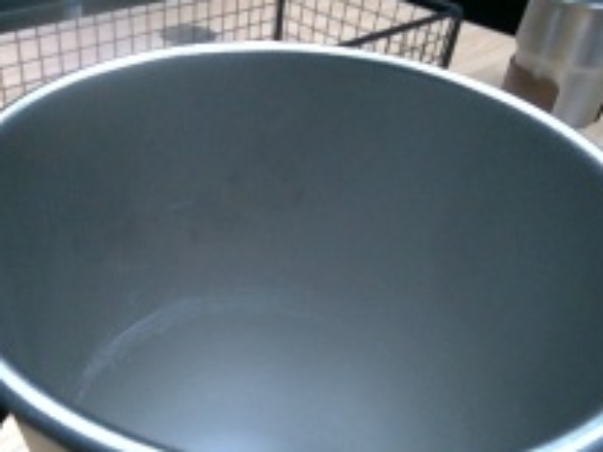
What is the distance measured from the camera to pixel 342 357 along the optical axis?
118mm

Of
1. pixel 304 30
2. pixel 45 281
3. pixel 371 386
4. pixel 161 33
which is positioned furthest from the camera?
pixel 304 30

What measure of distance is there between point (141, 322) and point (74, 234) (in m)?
0.03

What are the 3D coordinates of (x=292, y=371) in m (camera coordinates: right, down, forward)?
(-0.002, 0.028, 0.123)

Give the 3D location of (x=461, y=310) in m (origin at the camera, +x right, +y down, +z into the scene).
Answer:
(0.023, 0.013, 0.098)

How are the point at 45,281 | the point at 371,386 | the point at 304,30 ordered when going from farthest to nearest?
the point at 304,30
the point at 371,386
the point at 45,281

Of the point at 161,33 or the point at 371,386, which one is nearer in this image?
the point at 371,386

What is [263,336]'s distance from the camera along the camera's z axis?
0.400 feet

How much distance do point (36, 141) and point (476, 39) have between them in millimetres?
575

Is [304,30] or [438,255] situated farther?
[304,30]

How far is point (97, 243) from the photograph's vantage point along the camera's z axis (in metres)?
0.09

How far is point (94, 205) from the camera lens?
0.09 m

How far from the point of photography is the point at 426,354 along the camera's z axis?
104 millimetres

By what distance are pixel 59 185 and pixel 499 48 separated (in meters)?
0.56

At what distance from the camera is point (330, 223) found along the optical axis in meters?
0.11

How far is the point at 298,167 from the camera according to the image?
10.4 centimetres

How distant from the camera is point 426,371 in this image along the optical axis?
105 mm

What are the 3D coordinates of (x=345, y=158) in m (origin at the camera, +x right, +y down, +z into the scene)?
(0.007, -0.011, 0.102)

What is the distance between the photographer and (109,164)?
9.1 cm

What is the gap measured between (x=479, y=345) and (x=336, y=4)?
59.6 centimetres

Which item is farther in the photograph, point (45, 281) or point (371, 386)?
point (371, 386)

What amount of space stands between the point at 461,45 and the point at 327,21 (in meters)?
0.12
